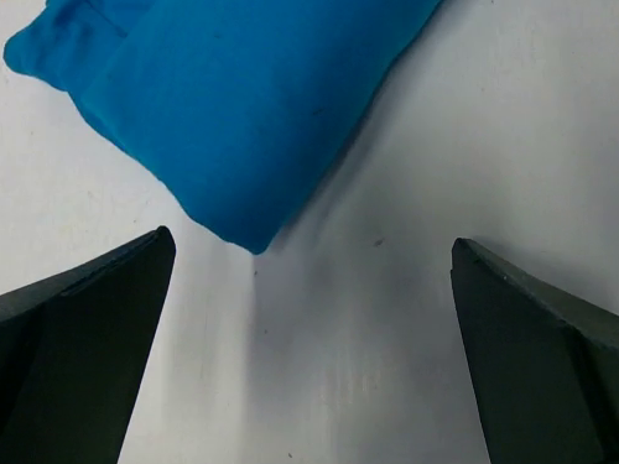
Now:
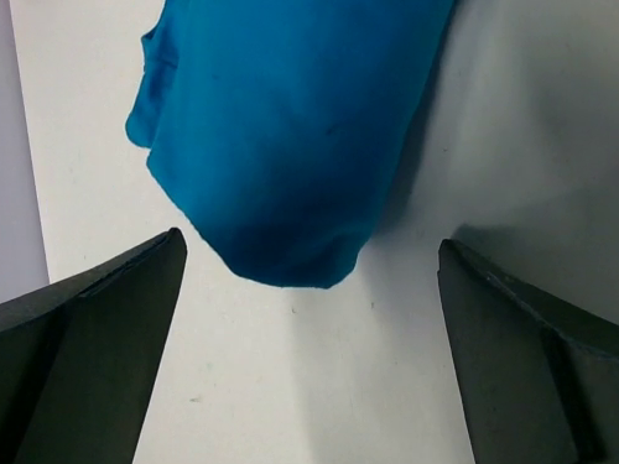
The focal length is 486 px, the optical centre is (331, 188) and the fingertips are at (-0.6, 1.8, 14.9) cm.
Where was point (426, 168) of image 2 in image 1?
[348, 161]
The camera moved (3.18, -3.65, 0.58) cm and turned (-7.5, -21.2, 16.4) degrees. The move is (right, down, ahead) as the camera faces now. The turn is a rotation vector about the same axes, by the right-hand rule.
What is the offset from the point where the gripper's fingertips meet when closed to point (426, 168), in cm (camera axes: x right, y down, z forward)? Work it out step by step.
Same point in image 1: (348, 161)
Lens distortion: small
Without the rotation = (348, 161) rotated by (7.5, 21.2, -16.4) degrees = (519, 60)
Parallax in y = 60 - 168 = -108 px
Pixels from centre = 60 - 188 = -128 px
Depth = (focal length * move down - pixels from centre * move ahead) / parallax = (486 * (-3.65) - (-128) * 0.58) / (-108) = (-1773.9 - (-74.24)) / (-108) = -1699.66 / (-108) = 15.7 cm
Right of the camera = (x - centre x) * depth / focal length = (426 - 331) * 15.7 / 486 = 3.1 cm
Down from the camera = (y - centre y) * depth / focal length = (168 - 188) * 15.7 / 486 = -0.6 cm
From the fingertips = (right, down, depth) - fingertips = (3.1, -0.6, 15.7) - (-0.6, 1.8, 14.9) = (3.7, -2.4, 0.8) cm
Is that point where the fingertips would close? no
